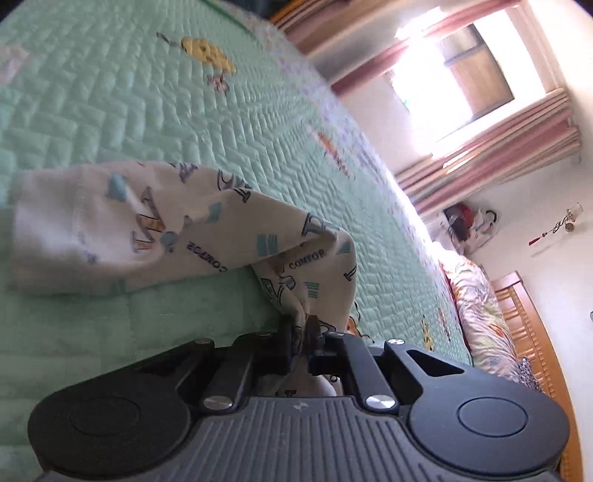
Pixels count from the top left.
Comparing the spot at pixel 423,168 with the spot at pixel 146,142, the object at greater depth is the spot at pixel 423,168.
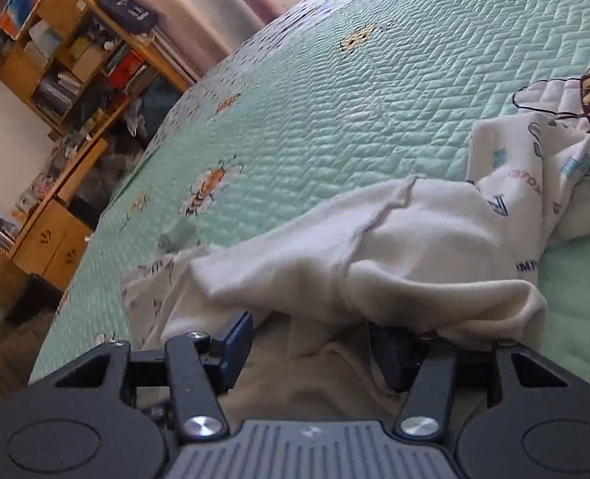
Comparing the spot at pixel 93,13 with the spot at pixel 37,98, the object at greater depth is the spot at pixel 37,98.
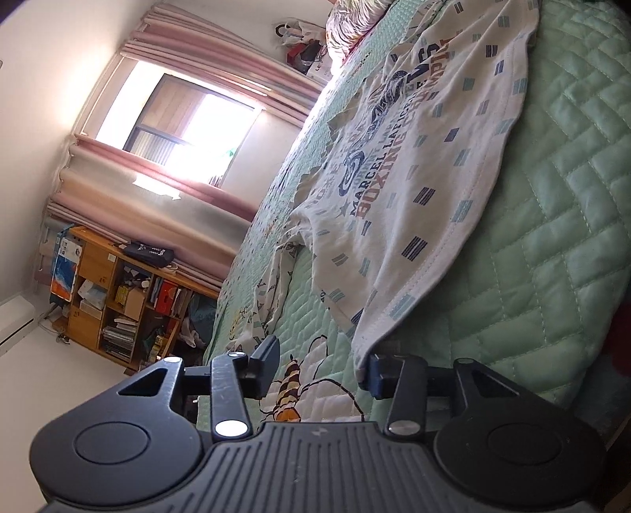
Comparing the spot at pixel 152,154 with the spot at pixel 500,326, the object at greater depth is the spot at pixel 152,154.
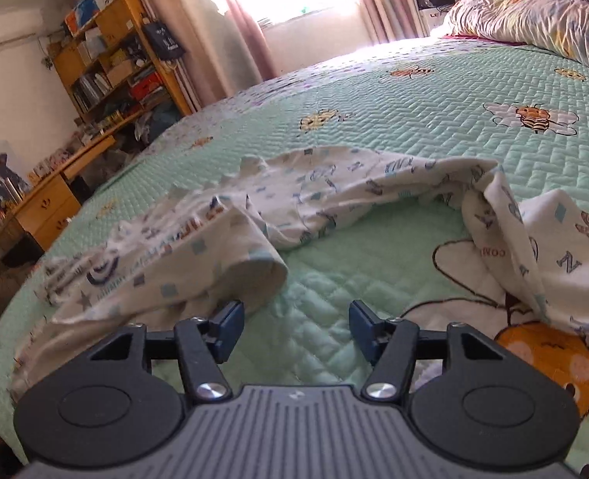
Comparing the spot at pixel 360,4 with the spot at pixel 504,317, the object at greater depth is the spot at pixel 360,4.
